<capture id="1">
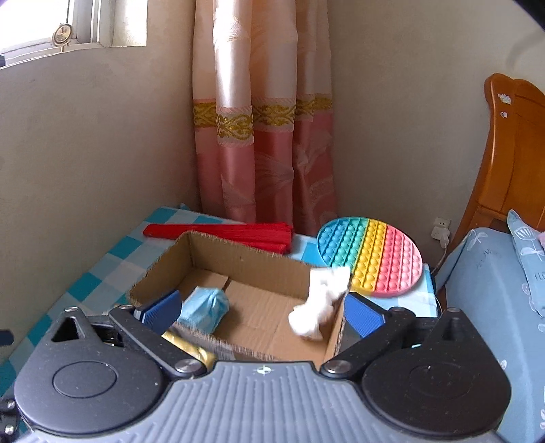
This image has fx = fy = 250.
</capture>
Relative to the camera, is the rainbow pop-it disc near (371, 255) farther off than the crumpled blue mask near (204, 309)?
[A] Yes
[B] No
[A] Yes
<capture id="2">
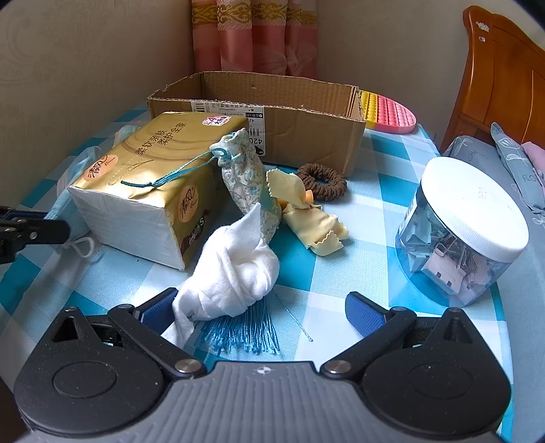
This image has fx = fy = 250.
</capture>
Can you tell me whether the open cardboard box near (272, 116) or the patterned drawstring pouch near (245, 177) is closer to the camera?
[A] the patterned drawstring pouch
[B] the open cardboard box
[A] the patterned drawstring pouch
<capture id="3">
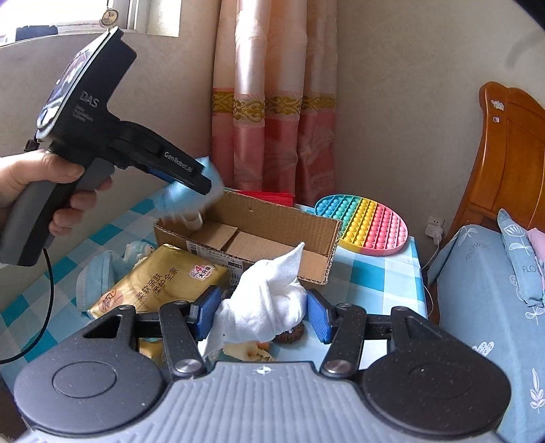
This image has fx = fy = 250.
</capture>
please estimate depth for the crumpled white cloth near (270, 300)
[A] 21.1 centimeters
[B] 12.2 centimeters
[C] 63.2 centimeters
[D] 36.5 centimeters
[B] 12.2 centimeters
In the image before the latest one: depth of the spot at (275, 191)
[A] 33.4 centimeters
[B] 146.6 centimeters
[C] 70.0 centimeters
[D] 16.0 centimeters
[D] 16.0 centimeters
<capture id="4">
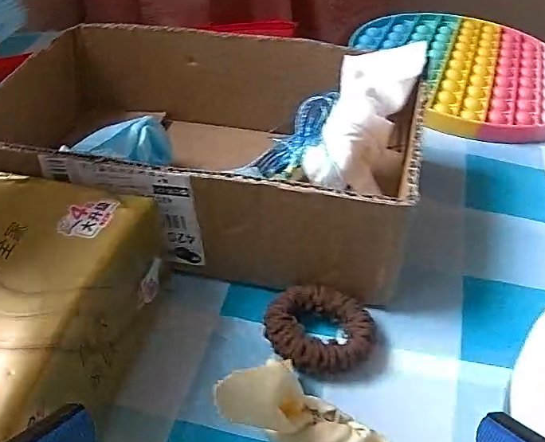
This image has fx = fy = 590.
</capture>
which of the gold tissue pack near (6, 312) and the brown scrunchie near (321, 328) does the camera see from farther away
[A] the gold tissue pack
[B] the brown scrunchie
[B] the brown scrunchie
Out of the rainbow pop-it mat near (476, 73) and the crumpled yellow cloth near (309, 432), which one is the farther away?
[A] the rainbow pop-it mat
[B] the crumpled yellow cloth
[A] the rainbow pop-it mat
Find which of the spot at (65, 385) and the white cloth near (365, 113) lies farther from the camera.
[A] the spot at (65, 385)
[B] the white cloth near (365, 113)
[B] the white cloth near (365, 113)
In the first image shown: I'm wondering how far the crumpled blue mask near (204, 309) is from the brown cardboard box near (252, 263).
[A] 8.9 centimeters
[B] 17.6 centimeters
[A] 8.9 centimeters
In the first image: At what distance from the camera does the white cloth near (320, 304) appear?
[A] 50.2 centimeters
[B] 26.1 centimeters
[B] 26.1 centimeters
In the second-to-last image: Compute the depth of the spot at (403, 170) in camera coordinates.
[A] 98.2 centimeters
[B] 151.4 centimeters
[A] 98.2 centimeters
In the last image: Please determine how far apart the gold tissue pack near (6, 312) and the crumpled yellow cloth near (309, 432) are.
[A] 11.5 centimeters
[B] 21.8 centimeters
[A] 11.5 centimeters
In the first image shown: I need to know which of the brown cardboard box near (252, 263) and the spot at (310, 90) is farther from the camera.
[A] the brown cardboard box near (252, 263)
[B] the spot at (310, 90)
[B] the spot at (310, 90)
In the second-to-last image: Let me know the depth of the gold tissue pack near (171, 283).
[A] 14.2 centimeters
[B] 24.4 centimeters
[B] 24.4 centimeters
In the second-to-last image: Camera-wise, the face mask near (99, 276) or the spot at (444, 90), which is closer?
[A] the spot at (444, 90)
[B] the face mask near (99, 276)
[B] the face mask near (99, 276)
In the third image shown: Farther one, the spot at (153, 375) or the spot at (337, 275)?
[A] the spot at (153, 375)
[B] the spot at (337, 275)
[B] the spot at (337, 275)
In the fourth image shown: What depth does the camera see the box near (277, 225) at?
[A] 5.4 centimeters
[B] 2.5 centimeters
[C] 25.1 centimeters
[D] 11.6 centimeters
[C] 25.1 centimeters
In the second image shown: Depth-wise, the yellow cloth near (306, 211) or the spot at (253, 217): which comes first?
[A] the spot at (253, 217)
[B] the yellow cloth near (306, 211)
[A] the spot at (253, 217)
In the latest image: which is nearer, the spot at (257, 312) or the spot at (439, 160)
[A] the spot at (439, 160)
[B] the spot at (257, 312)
[B] the spot at (257, 312)
